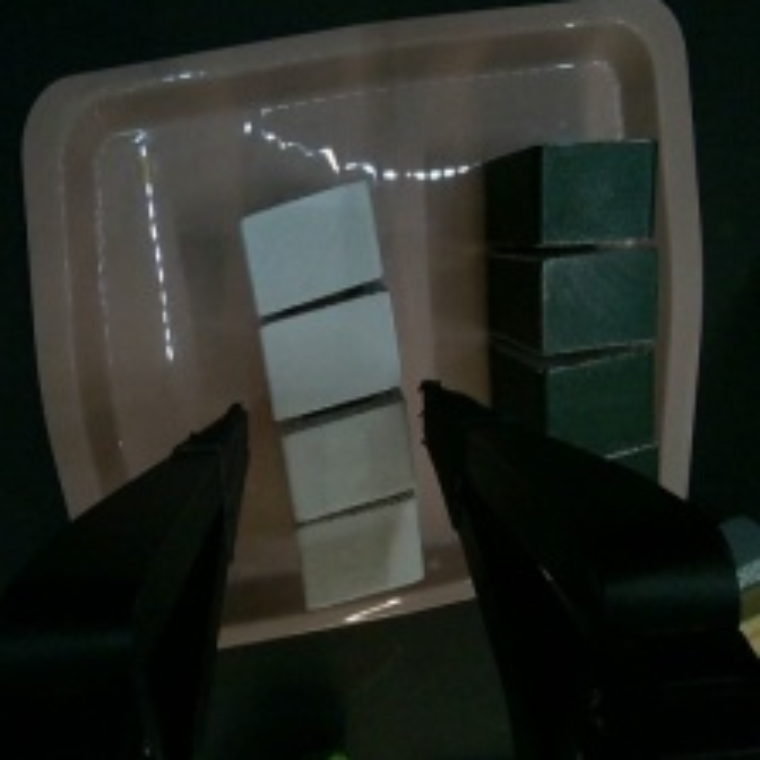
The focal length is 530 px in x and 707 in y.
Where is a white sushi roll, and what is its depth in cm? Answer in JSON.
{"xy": [327, 391], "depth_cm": 14.1}
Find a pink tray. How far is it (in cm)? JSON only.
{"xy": [103, 310], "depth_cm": 17.1}
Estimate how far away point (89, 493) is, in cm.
17.0
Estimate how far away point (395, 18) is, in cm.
16.6
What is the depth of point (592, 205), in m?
0.14
